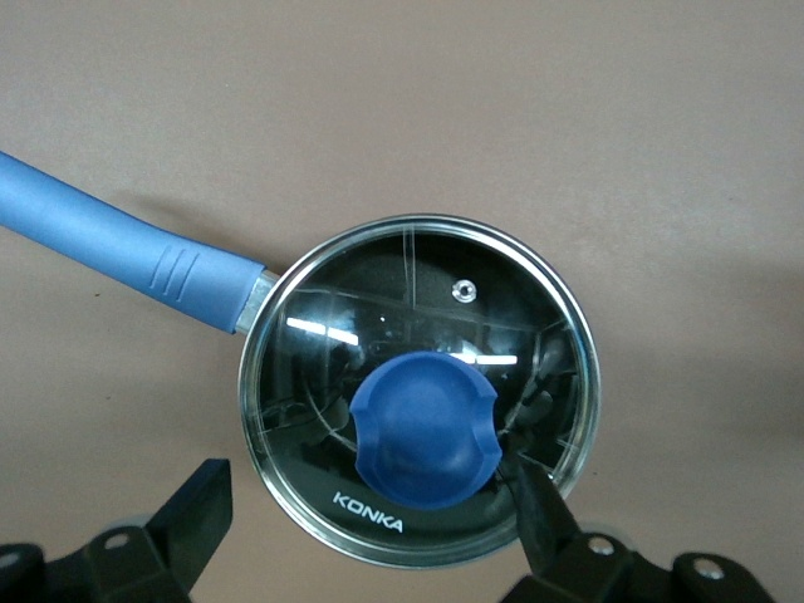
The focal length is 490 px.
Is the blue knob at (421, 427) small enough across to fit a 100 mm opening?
Yes
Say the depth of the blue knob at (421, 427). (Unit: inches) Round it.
7 in
